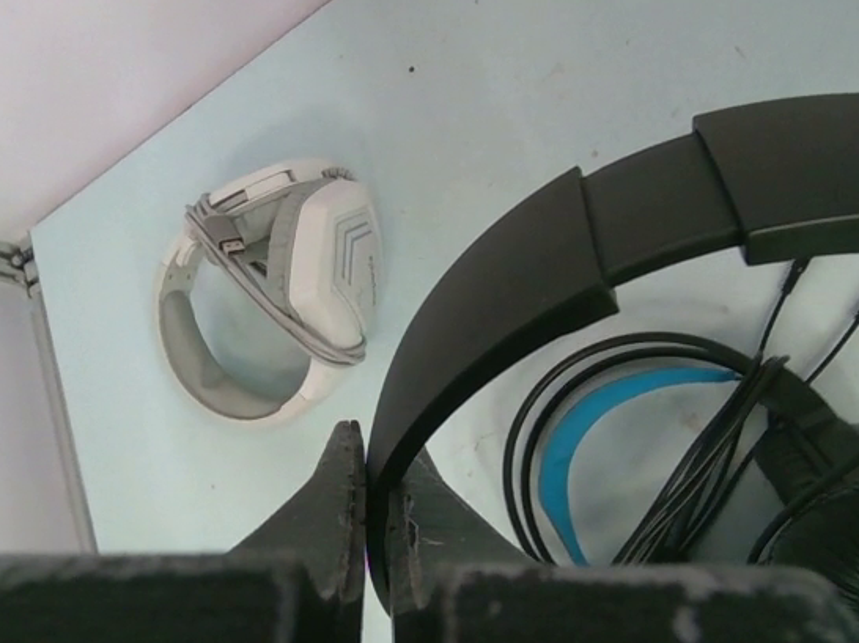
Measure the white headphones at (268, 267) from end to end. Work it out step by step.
Actual size ≈ 17.9 cm
Opposite edges: (268, 169), (268, 422)
Size in pixels = 422 − 169 = 253 px
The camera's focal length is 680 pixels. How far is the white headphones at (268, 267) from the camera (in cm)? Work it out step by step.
Depth = focal length × actual size ÷ size in pixels = 680 × 17.9 ÷ 253 = 48.1 cm
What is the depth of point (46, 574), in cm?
3.4
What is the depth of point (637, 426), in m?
0.42
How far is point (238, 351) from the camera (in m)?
0.56
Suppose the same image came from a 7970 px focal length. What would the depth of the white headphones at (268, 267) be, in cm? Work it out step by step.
Depth = focal length × actual size ÷ size in pixels = 7970 × 17.9 ÷ 253 = 563.9 cm
